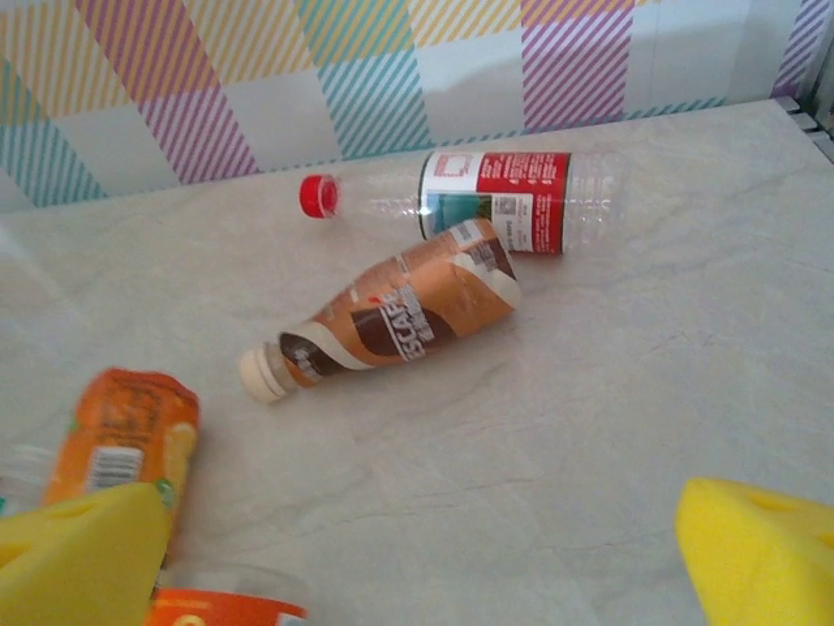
how long the brown bottle at (391, 313) in real life
Use centimeters. Use a full sentence.

Tip to tip, the brown bottle at (391, 313) measures about 16.1cm.

How much jaw opening does the brown bottle at (391, 313) require? Use centimeters. Use a full sentence.

The estimated width of the brown bottle at (391, 313) is 5.3cm.

Depth estimate for the brown bottle at (391, 313), please. Use centimeters. Use a full sentence.

In this image, the depth of the brown bottle at (391, 313) is roughly 26.8cm.

From this vantage point, how far off is the orange bottle at (117, 437)? Use centimeters. Use a full sentence.

From the viewpoint of this photo, the orange bottle at (117, 437) is 23.8cm away.

How far is the brown bottle at (391, 313) from the orange bottle at (117, 437)? Use centimeters. Use a full sentence.

In the real scene, the brown bottle at (391, 313) and the orange bottle at (117, 437) are separated by 14.3cm, point to point.

